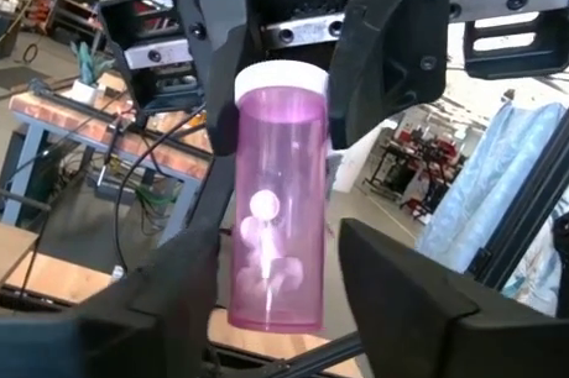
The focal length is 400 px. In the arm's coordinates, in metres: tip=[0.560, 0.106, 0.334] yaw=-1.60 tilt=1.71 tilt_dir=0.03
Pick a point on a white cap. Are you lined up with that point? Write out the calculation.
White cap: pixel (281, 77)
Where the gripper would land, going straight down: (285, 237)
Gap right in the picture: about -0.016 m
Gap up in the picture: about 0.017 m
Picture right, in the arm's axes = (cos(yaw), sin(yaw)) = (cos(-1.60), sin(-1.60)) = (-0.029, -1.000)
Picture up, in the arm's axes = (-sin(yaw), cos(yaw)) = (1.000, -0.029)
Move = gap right * picture right + gap up * picture up = -0.016 * (-0.029, -1.000) + 0.017 * (1.000, -0.029) = (0.017, 0.016) m
New position = tip + move = (0.560, 0.106) + (0.017, 0.016) = (0.577, 0.122) m
Distance to move = sqrt(0.017^2 + 0.016^2) = 0.023 m
Lined up (within 0.02 m)? 0.023 >= 0.02, so no
